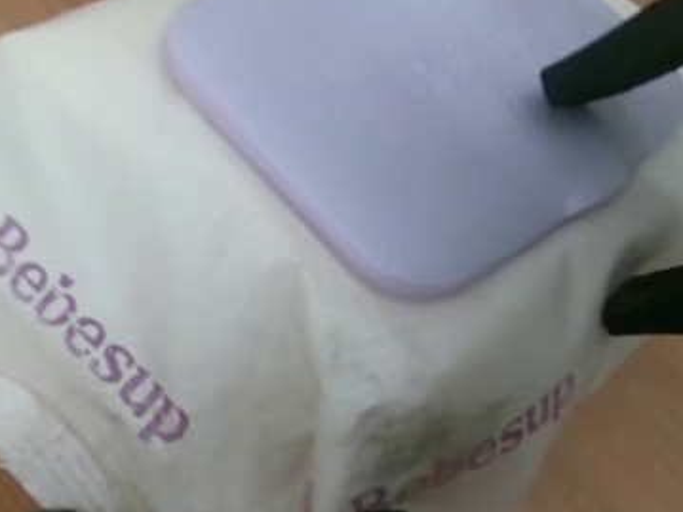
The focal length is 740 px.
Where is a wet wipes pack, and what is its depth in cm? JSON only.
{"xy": [61, 216], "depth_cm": 11.4}
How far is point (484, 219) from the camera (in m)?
0.119
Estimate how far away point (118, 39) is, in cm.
12.3
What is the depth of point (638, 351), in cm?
22.5
